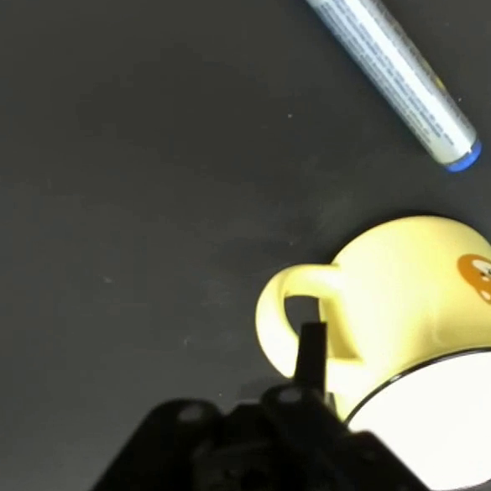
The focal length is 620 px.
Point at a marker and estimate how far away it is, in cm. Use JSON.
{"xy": [396, 72], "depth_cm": 22.4}
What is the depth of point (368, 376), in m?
0.222
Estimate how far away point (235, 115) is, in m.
0.232
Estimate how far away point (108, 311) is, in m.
0.289
